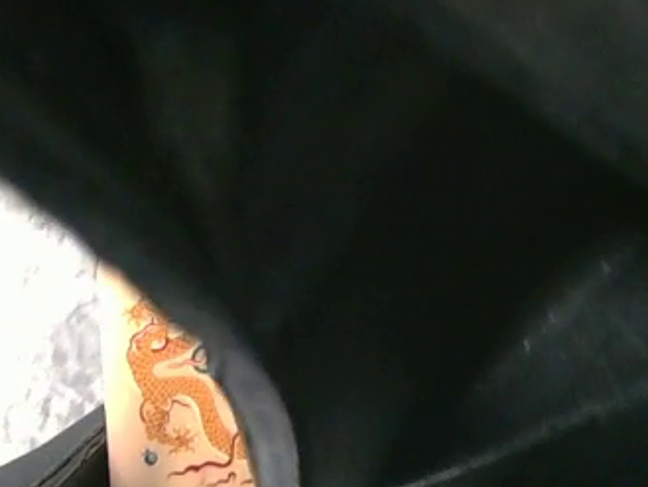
Seen from the camera, the cube at (176, 456) lies at a depth of 4.0 inches.
Checking the surface at (109, 486) against the surface at (556, 275), the one with less depth is the surface at (556, 275).
The distance between the lens and the surface at (48, 446) is 4.5 inches.
Looking through the camera, the surface at (62, 316) is about 12.6 inches away.
From the cube at (176, 456) to the surface at (48, 446) it is 1.0 inches.
The straight-line distance between the surface at (517, 391) and the surface at (556, 275) is 0.5 inches.
The Euclidean distance from the surface at (62, 316) to the surface at (448, 474) measures 10.7 inches.
